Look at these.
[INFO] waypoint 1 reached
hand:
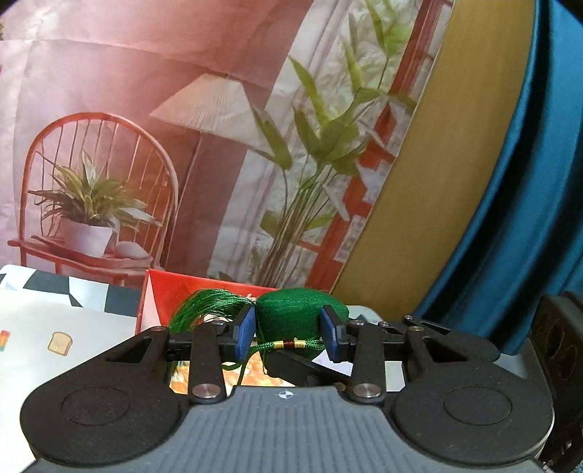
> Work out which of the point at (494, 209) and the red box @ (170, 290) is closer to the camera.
It's the red box @ (170, 290).
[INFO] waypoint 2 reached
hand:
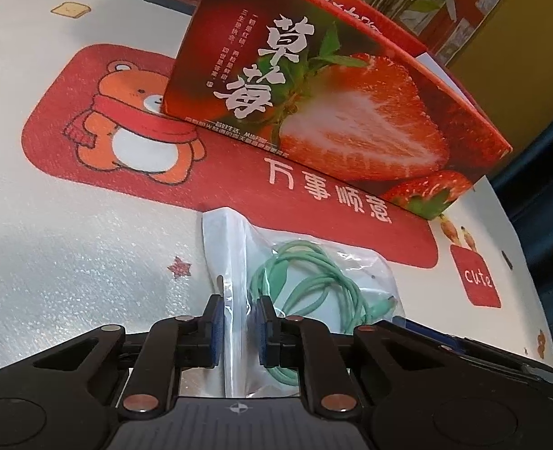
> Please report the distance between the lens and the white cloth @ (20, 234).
Roughly 130 mm from the viewpoint.
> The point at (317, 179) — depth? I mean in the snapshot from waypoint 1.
It's 629 mm away.
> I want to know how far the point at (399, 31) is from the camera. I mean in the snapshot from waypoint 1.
Estimated at 474 mm.
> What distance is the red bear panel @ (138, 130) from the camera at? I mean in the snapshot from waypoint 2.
208 mm, roughly.
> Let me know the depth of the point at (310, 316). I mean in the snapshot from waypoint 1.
138 mm, roughly.
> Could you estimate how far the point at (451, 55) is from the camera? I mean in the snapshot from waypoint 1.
Approximately 507 mm.
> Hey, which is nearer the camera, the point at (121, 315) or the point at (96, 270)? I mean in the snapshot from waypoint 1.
The closer one is the point at (121, 315).
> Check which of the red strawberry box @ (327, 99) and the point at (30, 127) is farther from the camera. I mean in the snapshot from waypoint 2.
The red strawberry box @ (327, 99).
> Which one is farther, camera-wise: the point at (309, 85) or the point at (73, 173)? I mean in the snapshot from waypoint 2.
The more distant is the point at (309, 85).
